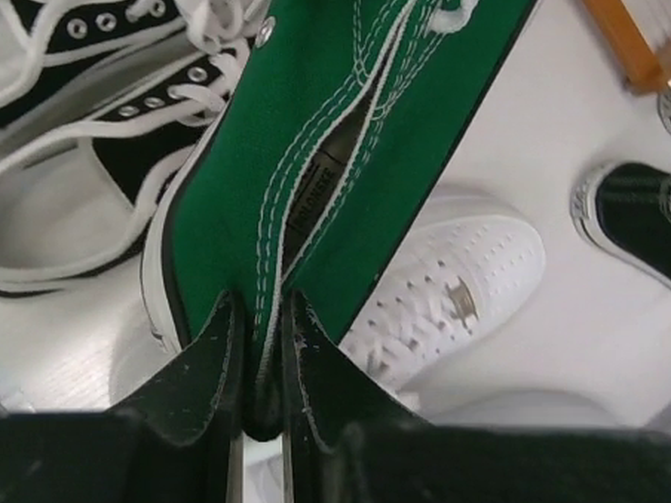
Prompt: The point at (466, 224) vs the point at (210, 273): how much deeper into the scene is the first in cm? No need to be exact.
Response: around 22 cm

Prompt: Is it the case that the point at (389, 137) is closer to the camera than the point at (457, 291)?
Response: yes

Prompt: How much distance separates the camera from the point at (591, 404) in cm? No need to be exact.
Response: around 46 cm

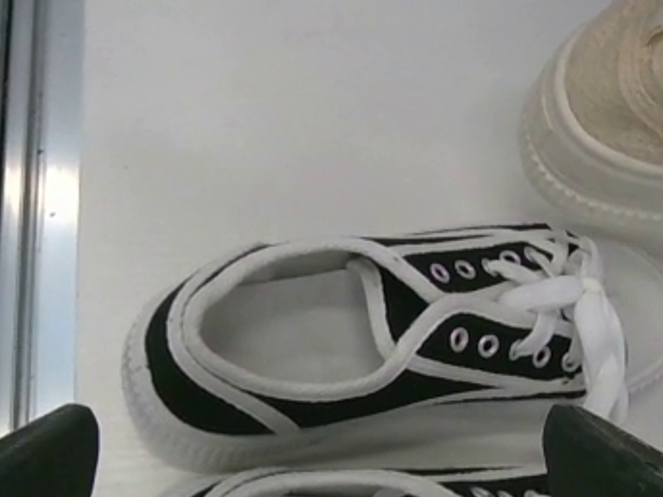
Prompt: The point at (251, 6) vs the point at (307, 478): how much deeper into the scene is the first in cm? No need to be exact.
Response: around 17 cm

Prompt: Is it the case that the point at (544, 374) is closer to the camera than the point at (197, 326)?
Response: no

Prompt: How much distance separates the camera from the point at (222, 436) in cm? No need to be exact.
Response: around 27 cm

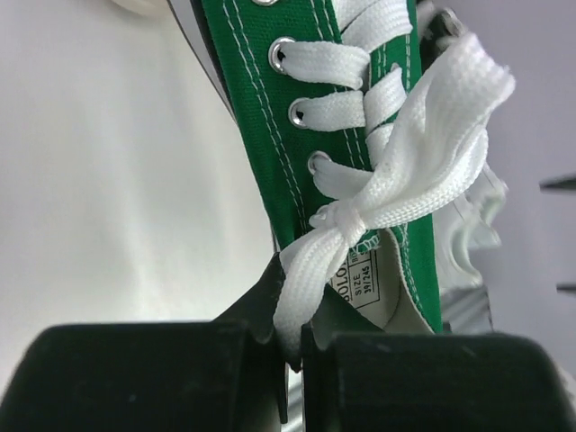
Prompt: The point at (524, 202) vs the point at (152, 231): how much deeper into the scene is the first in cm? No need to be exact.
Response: around 41 cm

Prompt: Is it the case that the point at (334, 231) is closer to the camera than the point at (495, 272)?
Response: yes

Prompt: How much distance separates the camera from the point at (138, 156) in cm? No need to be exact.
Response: around 30 cm

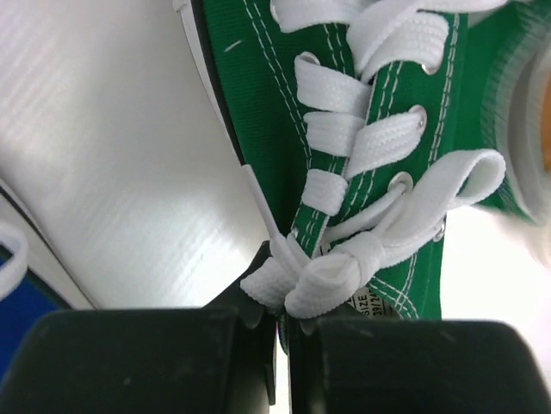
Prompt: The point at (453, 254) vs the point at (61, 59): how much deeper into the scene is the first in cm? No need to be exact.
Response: around 14 cm

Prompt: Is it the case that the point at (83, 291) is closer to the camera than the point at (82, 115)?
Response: no

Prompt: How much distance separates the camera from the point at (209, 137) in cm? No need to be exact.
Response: around 16 cm

